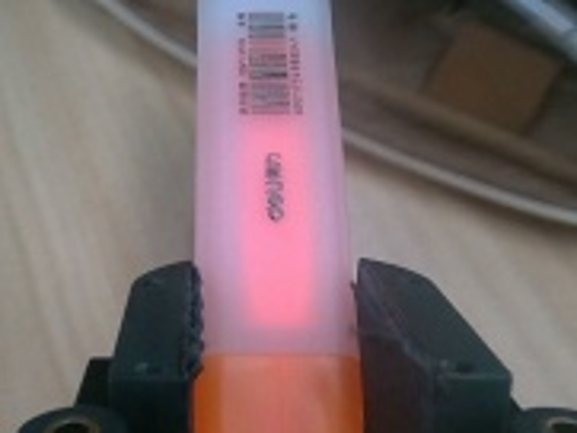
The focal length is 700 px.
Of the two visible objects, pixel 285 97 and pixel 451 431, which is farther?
pixel 285 97

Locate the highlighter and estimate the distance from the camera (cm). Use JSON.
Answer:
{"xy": [275, 294], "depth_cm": 8.6}

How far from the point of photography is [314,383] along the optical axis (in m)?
0.08

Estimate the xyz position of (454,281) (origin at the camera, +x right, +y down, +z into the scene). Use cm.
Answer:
(3.7, 1.5, 15.9)

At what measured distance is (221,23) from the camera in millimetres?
112

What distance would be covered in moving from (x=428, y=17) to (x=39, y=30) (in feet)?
0.34

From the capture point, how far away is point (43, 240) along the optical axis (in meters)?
0.16

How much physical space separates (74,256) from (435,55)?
0.336 ft

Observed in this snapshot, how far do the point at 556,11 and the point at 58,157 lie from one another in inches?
5.02

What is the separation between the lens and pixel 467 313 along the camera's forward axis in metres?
0.15

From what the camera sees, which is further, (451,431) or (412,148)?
(412,148)

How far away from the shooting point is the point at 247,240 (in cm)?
9.0

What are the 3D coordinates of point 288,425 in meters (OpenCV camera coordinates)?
(0.000, 0.023, 0.076)

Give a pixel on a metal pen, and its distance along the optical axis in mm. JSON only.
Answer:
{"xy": [514, 1], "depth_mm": 185}

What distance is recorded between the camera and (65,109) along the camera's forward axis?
17.7 centimetres

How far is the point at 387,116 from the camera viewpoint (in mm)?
173

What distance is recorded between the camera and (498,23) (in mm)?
187

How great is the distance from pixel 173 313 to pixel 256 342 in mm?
11

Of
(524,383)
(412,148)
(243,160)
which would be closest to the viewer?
(243,160)
